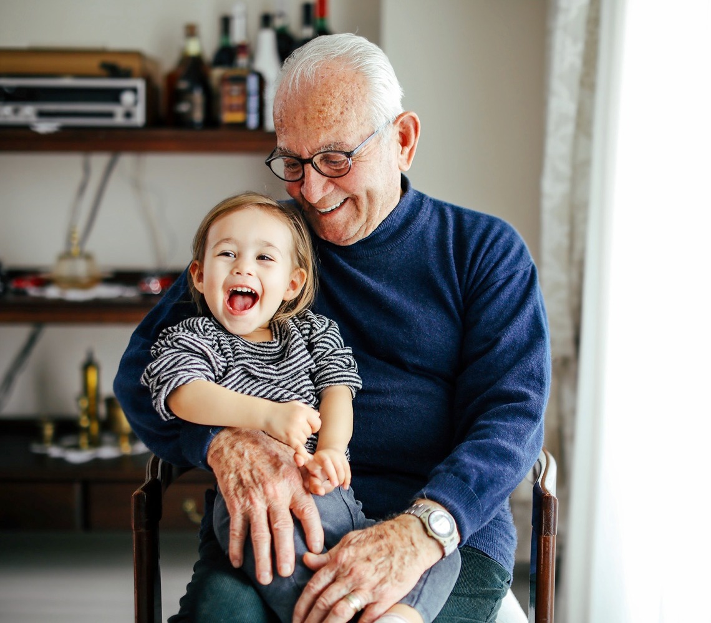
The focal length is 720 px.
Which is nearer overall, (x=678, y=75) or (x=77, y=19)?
(x=678, y=75)

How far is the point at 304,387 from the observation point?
129 centimetres

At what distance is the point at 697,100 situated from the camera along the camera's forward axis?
4.93 feet

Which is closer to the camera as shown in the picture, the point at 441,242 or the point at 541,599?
the point at 541,599

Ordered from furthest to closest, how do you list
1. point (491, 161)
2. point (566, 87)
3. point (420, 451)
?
point (491, 161) → point (566, 87) → point (420, 451)

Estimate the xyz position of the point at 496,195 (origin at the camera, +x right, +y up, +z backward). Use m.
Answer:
(0.55, 0.45, -2.82)

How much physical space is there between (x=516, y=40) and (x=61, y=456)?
7.89 ft

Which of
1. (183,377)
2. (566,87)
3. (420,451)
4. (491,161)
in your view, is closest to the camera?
(183,377)

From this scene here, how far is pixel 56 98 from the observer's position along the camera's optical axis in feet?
8.89

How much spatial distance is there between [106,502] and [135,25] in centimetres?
197

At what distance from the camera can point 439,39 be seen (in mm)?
2762

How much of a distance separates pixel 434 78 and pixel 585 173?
2.34ft

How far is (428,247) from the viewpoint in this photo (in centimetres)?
150

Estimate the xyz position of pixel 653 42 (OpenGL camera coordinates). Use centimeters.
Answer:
(74, 66, -178)

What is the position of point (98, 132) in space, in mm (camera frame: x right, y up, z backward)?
(-963, 670, -2703)

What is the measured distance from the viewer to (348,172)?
140 centimetres

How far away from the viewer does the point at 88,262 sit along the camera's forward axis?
2.88m

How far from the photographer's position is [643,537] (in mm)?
1749

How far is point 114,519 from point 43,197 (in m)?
1.42

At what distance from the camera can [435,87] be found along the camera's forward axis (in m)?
2.78

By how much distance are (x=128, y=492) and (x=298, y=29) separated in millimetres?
2004

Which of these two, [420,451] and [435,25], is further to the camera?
[435,25]

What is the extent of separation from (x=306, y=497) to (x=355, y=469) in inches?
11.0
